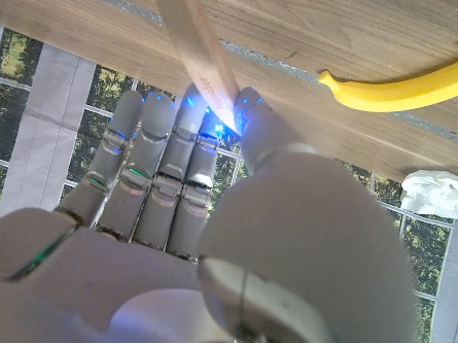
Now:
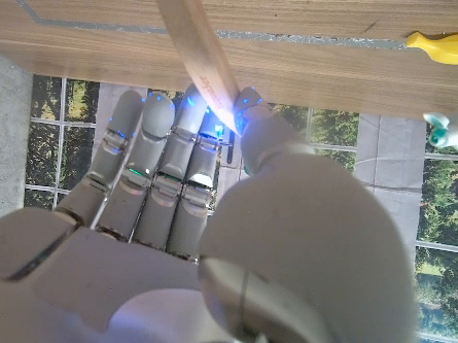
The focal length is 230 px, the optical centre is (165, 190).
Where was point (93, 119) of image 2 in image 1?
[28, 82]
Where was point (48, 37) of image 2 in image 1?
out of view
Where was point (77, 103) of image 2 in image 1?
[13, 59]
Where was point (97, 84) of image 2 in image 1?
[39, 44]
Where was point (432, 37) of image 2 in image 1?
[337, 79]
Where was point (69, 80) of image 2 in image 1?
[6, 30]
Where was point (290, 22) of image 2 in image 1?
[228, 28]
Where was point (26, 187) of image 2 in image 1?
out of view
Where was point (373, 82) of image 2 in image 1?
[295, 111]
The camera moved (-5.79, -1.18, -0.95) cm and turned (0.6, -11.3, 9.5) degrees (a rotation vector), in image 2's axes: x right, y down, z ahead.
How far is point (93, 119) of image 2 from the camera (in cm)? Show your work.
Match in image 1: (28, 82)
Lens distortion: small, but non-square pixels can throw off triangulation
Depth ≈ 69.9 cm
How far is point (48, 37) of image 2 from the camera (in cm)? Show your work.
Match in image 1: out of view, so can't triangulate
Depth ≈ 48.2 cm
